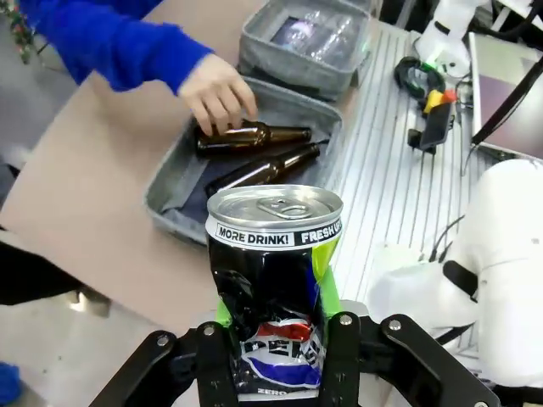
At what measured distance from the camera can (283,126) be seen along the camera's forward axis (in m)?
0.495

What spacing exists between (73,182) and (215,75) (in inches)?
13.43

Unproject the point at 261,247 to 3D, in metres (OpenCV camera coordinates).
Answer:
(-0.003, 0.013, 0.100)

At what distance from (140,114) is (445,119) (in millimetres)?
675

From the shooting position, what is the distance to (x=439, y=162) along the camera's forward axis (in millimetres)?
713

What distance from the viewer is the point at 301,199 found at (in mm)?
118

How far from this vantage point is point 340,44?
64.6cm

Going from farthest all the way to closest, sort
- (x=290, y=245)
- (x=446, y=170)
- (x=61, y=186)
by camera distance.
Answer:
1. (x=446, y=170)
2. (x=61, y=186)
3. (x=290, y=245)

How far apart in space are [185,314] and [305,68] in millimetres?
453

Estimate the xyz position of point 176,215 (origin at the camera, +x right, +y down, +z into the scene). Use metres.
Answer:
(-0.147, 0.011, 0.455)

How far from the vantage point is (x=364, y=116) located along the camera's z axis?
2.470ft

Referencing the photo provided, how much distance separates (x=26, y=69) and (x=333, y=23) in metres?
2.181

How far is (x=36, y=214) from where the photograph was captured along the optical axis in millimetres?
465

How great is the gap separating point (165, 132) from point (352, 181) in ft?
1.359

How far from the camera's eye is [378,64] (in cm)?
83.5

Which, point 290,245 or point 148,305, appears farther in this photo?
point 148,305

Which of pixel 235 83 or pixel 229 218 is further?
pixel 235 83

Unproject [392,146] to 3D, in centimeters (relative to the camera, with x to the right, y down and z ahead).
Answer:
(30.3, -15.6, 72.3)

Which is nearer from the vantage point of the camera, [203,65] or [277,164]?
[203,65]

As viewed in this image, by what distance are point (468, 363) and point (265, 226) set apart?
2.302 ft

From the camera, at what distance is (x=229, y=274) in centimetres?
10.7

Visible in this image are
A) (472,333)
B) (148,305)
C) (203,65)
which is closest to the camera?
(203,65)

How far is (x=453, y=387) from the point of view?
0.220ft
